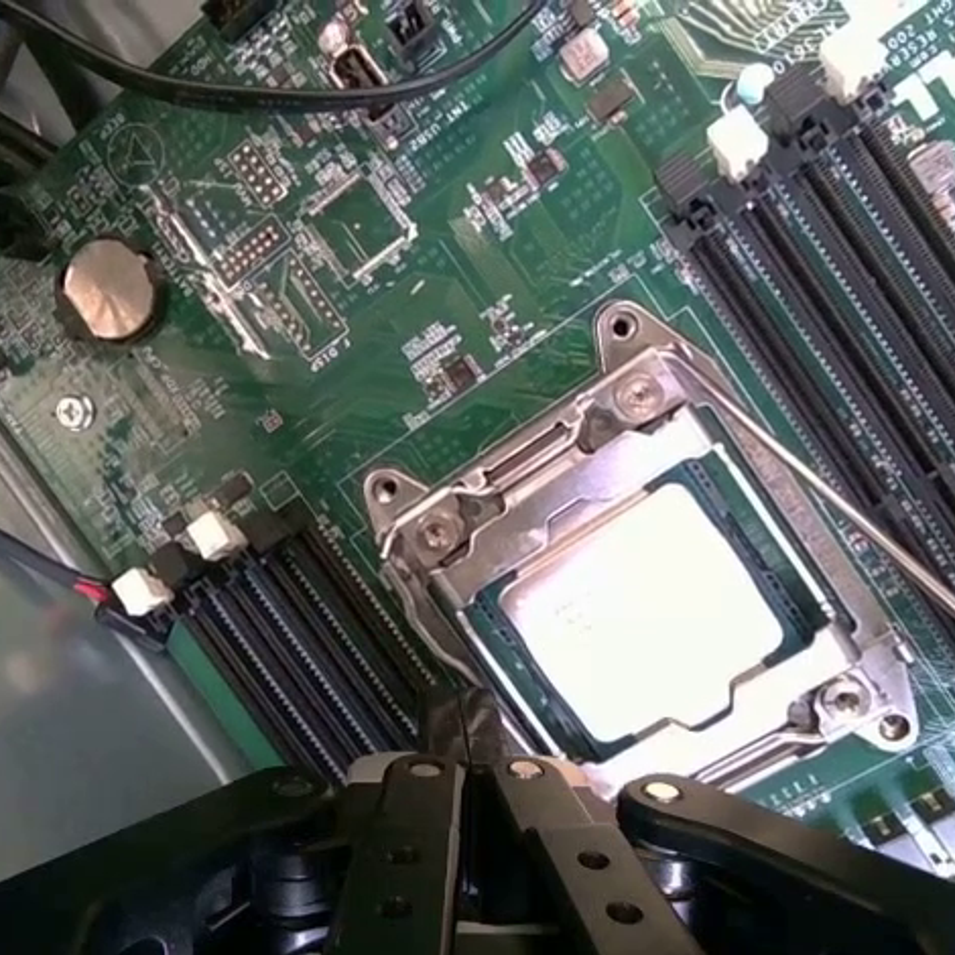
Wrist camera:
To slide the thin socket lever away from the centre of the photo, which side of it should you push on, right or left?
left
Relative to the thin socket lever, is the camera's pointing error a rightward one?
no
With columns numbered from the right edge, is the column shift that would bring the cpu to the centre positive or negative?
positive
